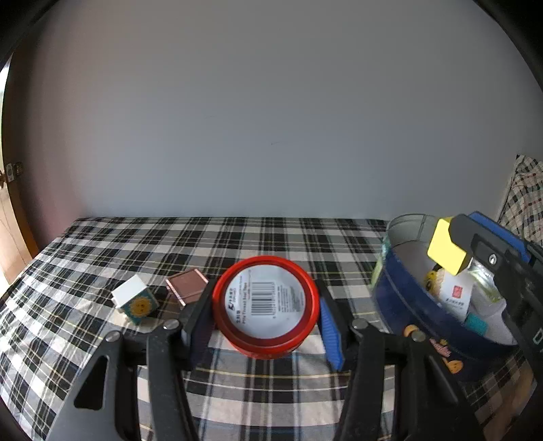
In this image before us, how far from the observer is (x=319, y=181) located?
361 millimetres

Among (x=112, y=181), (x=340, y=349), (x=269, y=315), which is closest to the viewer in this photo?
(x=340, y=349)

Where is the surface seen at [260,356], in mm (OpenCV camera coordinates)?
(-2, 57, 84)

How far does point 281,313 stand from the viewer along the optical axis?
0.303 feet

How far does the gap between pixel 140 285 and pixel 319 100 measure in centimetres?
36.7

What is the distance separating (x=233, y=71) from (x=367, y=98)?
0.235 meters

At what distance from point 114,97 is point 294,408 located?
21.55 inches

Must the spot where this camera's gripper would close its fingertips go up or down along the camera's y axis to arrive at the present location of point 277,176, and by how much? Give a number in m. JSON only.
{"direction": "up", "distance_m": 0.133}

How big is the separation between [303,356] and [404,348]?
0.116 meters

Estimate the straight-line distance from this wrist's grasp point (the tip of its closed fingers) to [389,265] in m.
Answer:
0.133

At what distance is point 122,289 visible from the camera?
0.571 feet

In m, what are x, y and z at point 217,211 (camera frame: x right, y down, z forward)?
(-0.093, -0.041, 0.390)

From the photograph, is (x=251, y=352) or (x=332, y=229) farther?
(x=332, y=229)

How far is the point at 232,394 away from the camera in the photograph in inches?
4.87

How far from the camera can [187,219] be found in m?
0.383

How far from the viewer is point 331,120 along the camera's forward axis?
12.00 inches

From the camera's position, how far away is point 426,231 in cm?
27.6

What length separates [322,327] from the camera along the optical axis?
0.091m

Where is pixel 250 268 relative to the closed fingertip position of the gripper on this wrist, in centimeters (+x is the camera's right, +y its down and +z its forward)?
(-0.8, -1.6, -2.3)

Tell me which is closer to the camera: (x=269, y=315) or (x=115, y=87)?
(x=269, y=315)

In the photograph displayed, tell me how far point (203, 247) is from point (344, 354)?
0.884 feet

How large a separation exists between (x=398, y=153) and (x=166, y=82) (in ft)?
1.496

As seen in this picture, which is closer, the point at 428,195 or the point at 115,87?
the point at 115,87

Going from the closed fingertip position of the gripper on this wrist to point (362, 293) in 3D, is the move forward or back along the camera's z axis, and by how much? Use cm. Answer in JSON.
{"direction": "forward", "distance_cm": 9.0}

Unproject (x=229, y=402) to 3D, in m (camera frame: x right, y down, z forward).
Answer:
(-0.027, 0.130, 0.118)

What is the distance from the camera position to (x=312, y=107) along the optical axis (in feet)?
0.970

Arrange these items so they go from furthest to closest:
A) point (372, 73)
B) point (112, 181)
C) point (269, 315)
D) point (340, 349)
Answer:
1. point (112, 181)
2. point (372, 73)
3. point (269, 315)
4. point (340, 349)
